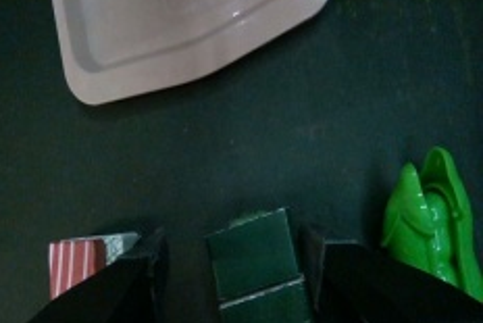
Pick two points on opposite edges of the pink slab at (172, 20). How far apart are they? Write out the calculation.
Physical size ≈ 13.8 cm
Opposite edges: (55, 20), (307, 20)
Size in pixels = 307 − 55 = 252 px
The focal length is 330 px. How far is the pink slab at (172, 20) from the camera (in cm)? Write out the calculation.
Depth = focal length × physical size ÷ size in pixels = 330 × 13.8 ÷ 252 = 18.1 cm
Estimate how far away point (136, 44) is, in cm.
18.1
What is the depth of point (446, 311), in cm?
7.5
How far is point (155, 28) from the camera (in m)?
0.18
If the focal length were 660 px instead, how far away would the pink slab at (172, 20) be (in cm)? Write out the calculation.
Depth = focal length × physical size ÷ size in pixels = 660 × 13.8 ÷ 252 = 36.1 cm
